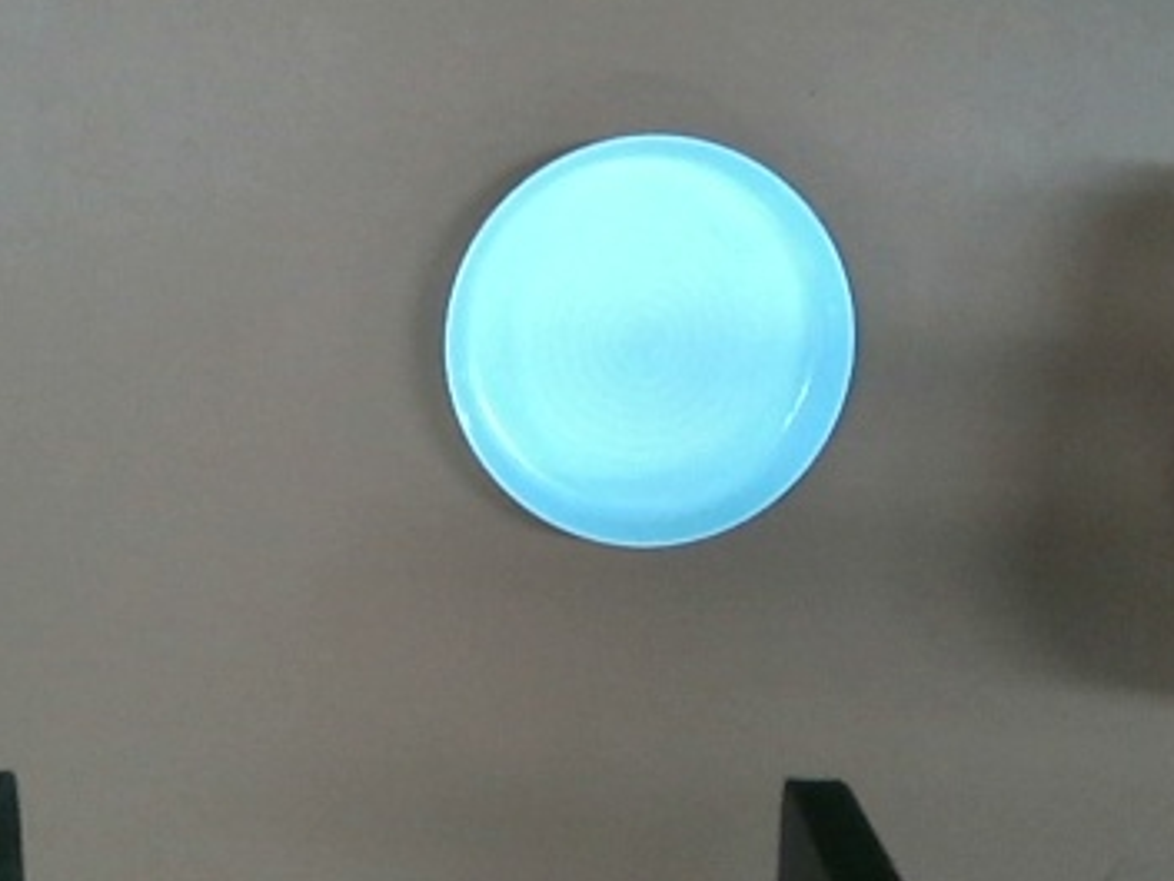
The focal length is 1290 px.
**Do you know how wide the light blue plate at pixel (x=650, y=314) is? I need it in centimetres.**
18.5

